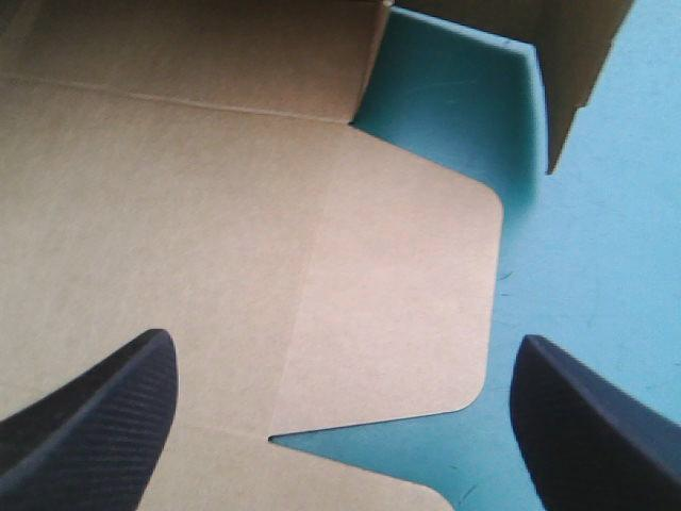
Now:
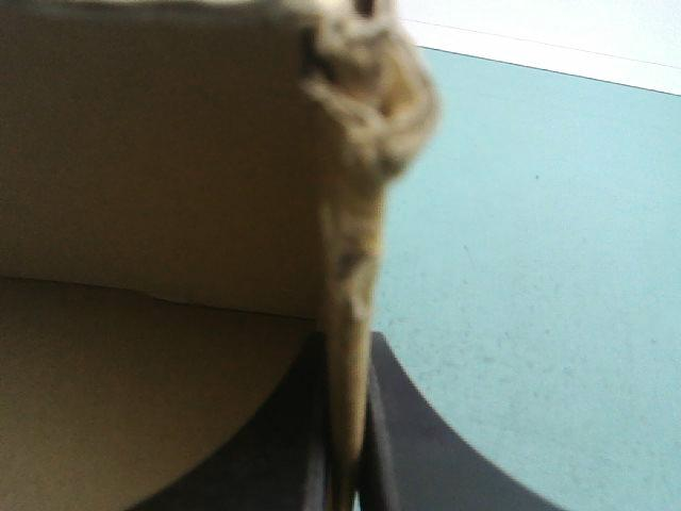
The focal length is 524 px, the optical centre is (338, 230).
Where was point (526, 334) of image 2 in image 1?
out of view
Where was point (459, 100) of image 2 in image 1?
out of view
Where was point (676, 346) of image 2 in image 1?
out of view
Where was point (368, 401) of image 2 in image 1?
on the gripper
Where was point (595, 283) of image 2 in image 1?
out of view
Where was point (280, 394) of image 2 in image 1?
on the gripper
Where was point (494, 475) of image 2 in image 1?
on the gripper
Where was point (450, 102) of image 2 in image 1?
out of view
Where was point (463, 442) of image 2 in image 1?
on the gripper
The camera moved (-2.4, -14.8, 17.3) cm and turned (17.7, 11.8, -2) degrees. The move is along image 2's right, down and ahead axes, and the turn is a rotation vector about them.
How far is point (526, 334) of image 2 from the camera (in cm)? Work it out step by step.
In image 1: out of view, so can't triangulate
Depth by eye ≈ 28.1 cm
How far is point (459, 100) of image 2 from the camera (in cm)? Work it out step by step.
In image 1: out of view, so can't triangulate
Depth by eye ≈ 40.9 cm
